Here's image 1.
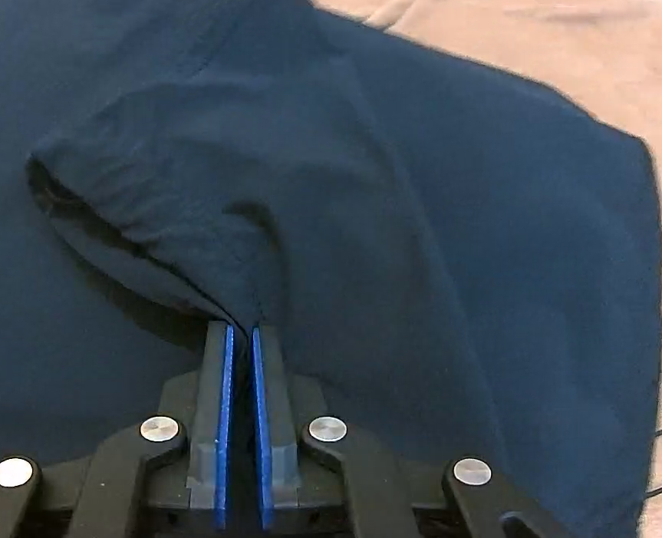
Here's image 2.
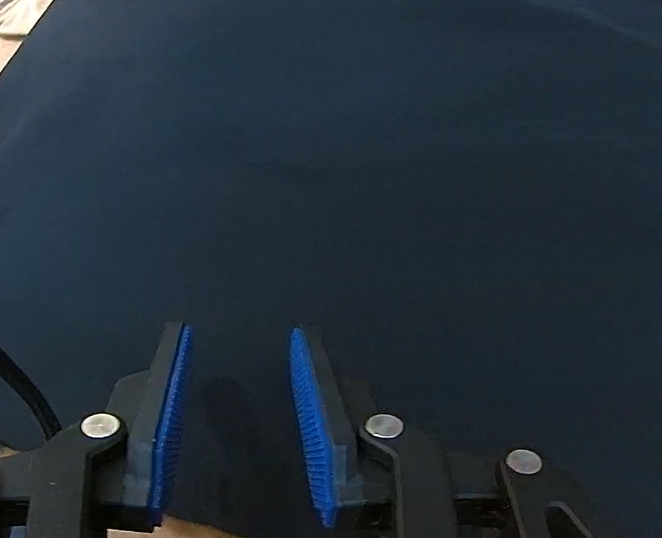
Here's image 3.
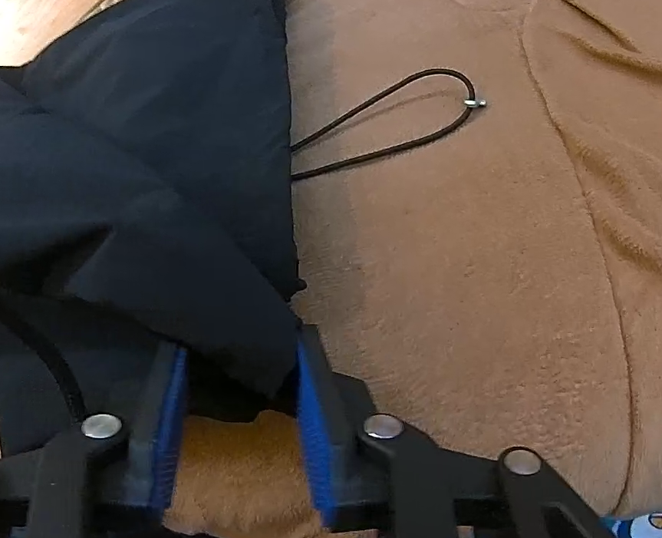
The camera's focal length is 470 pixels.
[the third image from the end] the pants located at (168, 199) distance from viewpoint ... 13.2 centimeters.
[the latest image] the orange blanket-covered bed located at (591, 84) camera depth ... 16.2 centimeters.
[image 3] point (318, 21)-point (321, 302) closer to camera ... Point (321, 302).
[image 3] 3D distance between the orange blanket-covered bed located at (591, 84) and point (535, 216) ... 6.8 centimeters.
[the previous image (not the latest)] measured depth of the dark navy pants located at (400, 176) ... 15.7 centimeters.
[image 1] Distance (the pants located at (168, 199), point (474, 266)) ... 9.6 centimeters.
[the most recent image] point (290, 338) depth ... 11.9 centimeters.
